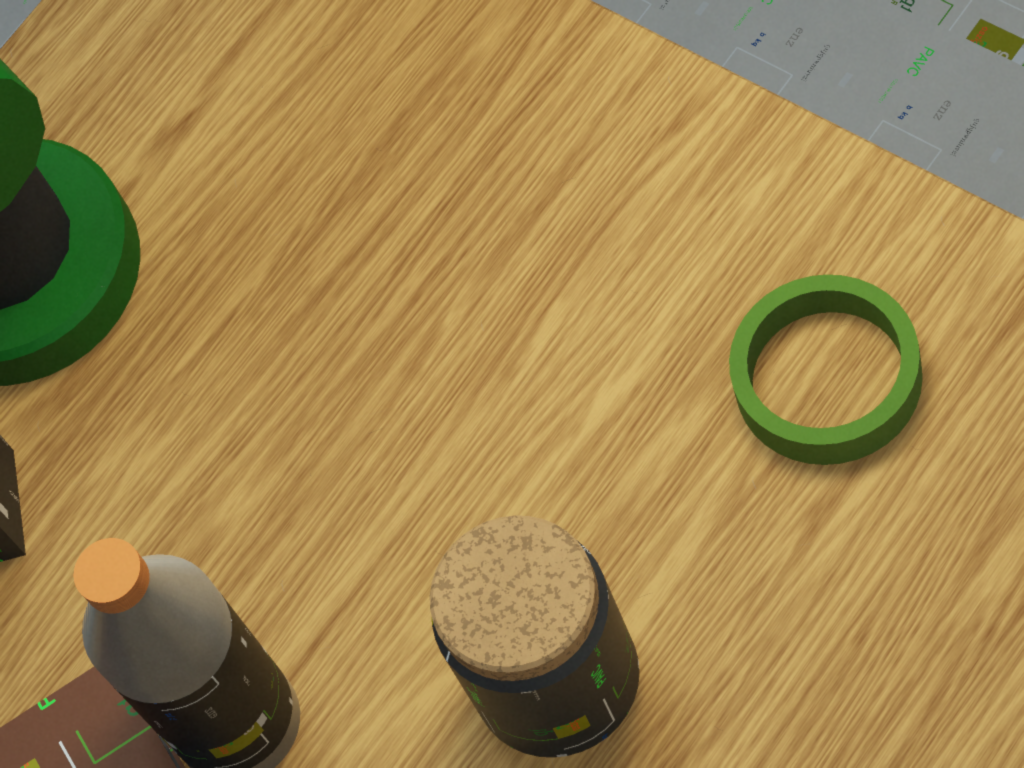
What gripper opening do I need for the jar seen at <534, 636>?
0.08 m
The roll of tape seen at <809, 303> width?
0.09 m
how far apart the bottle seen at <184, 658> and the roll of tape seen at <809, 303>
0.38 m
